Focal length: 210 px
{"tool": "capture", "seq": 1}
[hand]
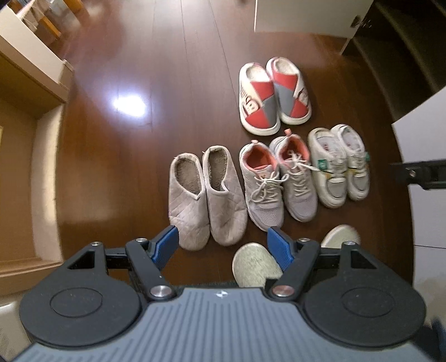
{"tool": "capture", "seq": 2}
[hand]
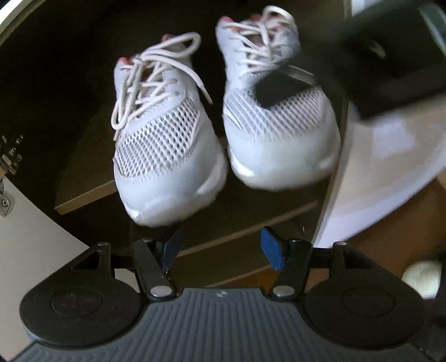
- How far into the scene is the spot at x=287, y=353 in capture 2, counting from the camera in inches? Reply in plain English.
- The estimated depth of the spot at x=287, y=353 in capture 2 from the camera is 1.5 inches.
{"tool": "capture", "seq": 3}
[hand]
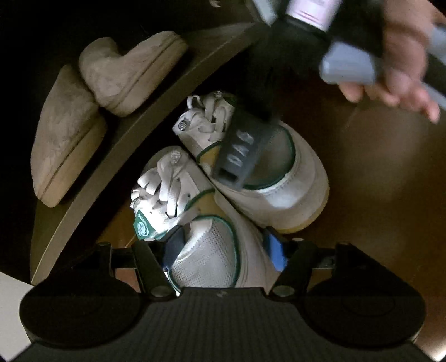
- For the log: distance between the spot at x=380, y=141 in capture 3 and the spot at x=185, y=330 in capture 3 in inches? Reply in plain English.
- Measured point to point, the spot at x=380, y=141 in capture 3 and the spot at x=185, y=330 in capture 3 are 9.7 inches apart.
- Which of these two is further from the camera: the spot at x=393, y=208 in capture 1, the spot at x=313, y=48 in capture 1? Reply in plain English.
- As for the spot at x=393, y=208 in capture 1 and the spot at x=313, y=48 in capture 1, the farther away is the spot at x=313, y=48 in capture 1.
